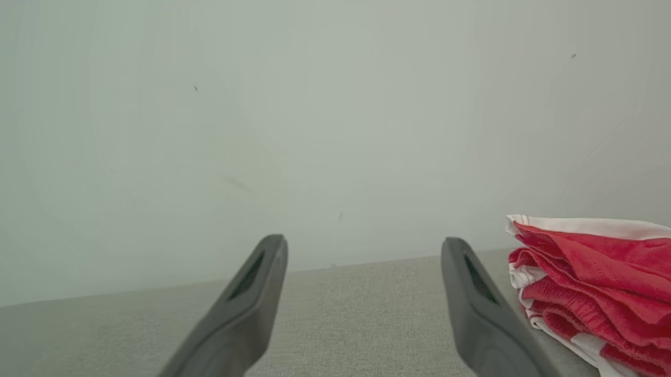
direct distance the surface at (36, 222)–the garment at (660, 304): 966 millimetres.
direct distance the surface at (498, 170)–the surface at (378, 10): 301 millimetres.
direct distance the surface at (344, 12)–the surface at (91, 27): 409 millimetres.
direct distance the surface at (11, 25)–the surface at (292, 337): 717 millimetres.
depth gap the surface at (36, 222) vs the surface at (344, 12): 186 millimetres.
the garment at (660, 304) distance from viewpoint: 217 millimetres.
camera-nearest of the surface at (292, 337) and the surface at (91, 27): The surface at (292, 337).
